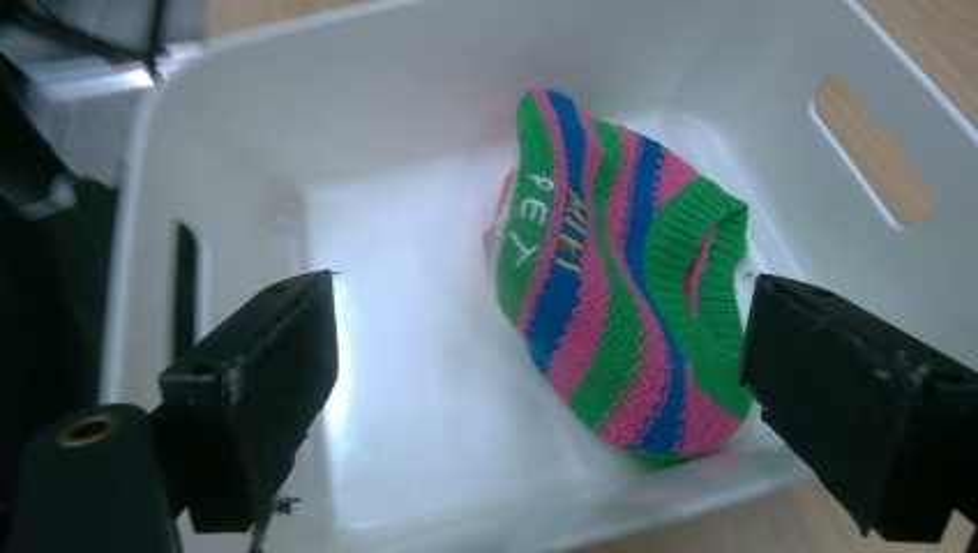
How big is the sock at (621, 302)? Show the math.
Physical size ≈ 15.0 cm
Edges: (617, 125), (625, 450)
Apparent size = √((625 - 617)² + (450 - 125)²) = 325 px
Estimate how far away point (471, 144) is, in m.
0.279
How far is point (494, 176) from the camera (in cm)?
27.7
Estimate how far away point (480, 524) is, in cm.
20.4
